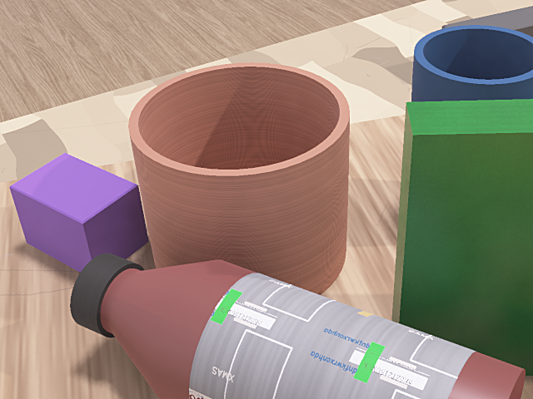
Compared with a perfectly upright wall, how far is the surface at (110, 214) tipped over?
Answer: Around 0 degrees.
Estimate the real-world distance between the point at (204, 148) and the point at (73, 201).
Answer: Around 67 millimeters.
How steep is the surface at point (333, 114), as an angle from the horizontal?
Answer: Around 90 degrees.
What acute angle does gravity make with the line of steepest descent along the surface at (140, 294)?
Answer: Around 56 degrees.
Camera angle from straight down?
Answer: Around 53 degrees.
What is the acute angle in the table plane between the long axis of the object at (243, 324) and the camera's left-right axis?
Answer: Around 30 degrees.
